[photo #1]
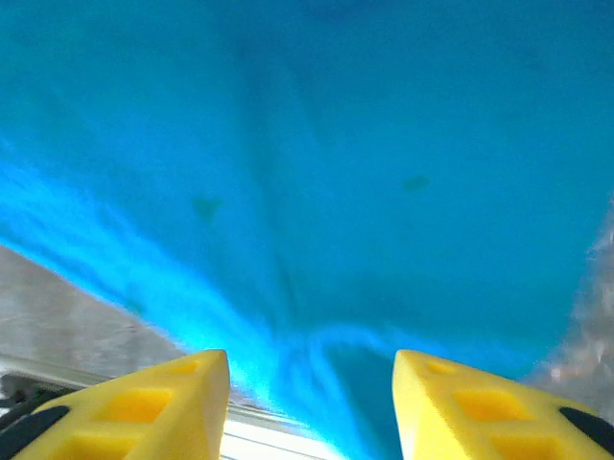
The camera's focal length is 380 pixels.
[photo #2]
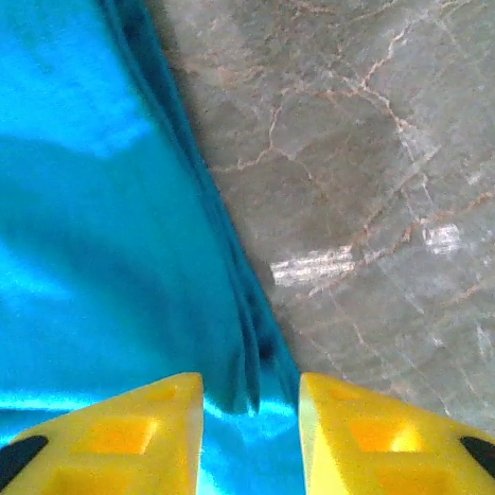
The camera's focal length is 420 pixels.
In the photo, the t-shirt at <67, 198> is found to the left of the gripper.
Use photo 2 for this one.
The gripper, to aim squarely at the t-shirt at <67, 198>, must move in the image up.
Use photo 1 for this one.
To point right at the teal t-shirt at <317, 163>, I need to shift 0.003 m right and 0.011 m up.
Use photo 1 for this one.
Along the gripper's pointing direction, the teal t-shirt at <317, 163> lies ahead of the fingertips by 0.140 m.
